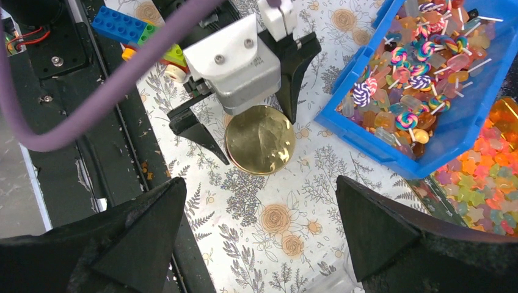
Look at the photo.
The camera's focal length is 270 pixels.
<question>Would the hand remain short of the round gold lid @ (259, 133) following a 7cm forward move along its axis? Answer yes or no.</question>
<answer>Yes.</answer>
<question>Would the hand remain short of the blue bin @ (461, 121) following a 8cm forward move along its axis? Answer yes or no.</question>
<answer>Yes.</answer>
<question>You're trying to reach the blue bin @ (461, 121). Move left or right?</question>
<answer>With the gripper as reference, the blue bin @ (461, 121) sits to the right.</answer>
